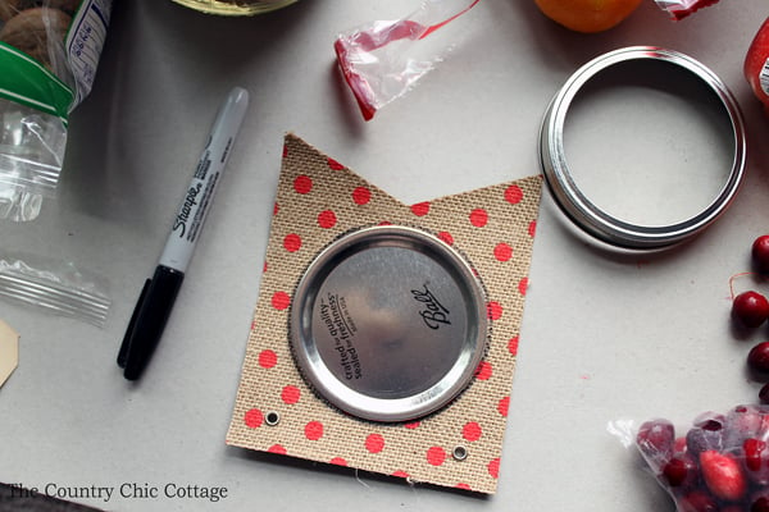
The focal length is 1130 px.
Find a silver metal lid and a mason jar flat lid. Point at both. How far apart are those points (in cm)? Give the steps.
Silver metal lid: pixel (588, 208), depth: about 48.2 cm
Mason jar flat lid: pixel (388, 323), depth: about 48.5 cm
Offset in the image plane: about 9.8 cm
Depth offset = 48.5 - 48.2 = 0.3 cm
Straight-line distance = sqrt(offset in the image plane^2 + depth offset^2) = sqrt(9.8^2 + 0.3^2) = 9.8 cm
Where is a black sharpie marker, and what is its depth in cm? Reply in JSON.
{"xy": [180, 241], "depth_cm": 48.8}
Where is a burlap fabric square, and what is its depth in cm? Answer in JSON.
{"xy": [332, 429], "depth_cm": 48.1}
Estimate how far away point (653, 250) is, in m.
0.493
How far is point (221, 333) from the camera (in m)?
0.489
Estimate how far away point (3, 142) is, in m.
0.454
